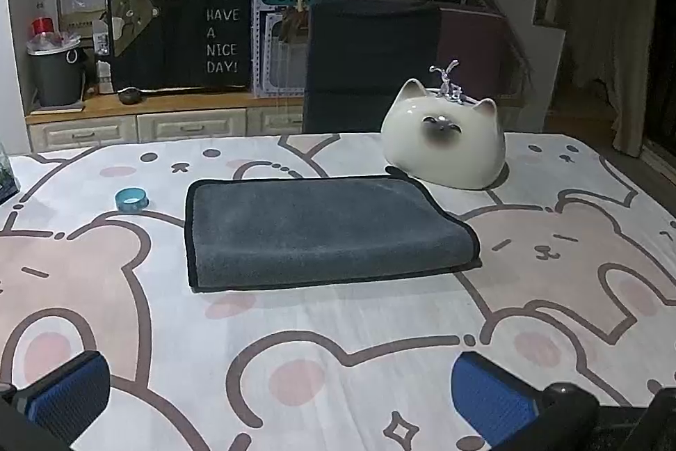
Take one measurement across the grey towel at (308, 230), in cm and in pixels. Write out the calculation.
Actual size ≈ 30.2 cm
Edge pixels: (184, 237), (464, 222)
Apparent size = √((464 - 184)² + (237 - 222)²) = 280 px
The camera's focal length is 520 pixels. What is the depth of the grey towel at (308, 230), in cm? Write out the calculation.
Depth = focal length × actual size / apparent size = 520 × 30.2 / 280 = 56.1 cm
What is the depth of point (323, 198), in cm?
61.1
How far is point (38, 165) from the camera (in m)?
0.677
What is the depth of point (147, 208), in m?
0.597
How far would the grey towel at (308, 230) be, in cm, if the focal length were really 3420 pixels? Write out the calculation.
Depth = focal length × actual size / apparent size = 3420 × 30.2 / 280 = 368.9 cm
